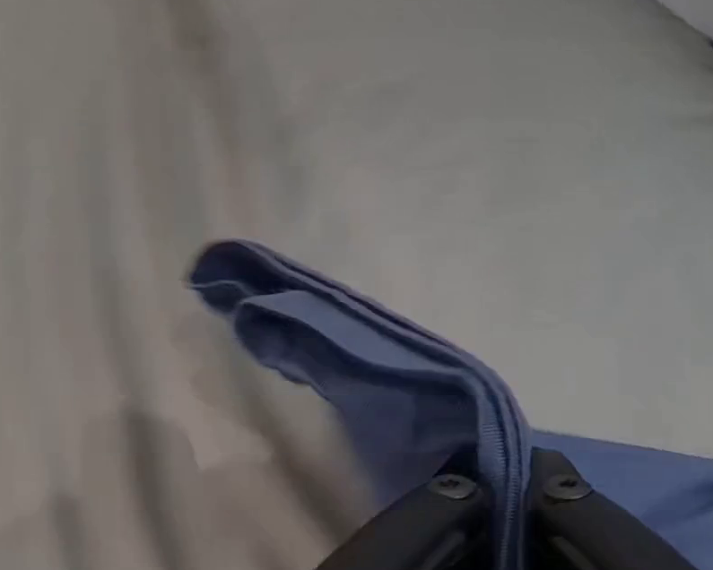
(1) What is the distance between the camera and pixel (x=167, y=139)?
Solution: 308 mm or so.
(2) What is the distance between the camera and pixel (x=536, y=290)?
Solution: 345 mm or so.
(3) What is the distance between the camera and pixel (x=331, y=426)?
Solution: 249 mm or so.
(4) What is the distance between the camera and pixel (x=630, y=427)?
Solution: 303 mm or so.
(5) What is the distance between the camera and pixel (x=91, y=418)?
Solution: 218 mm or so.
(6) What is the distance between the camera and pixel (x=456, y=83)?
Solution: 458 mm or so.
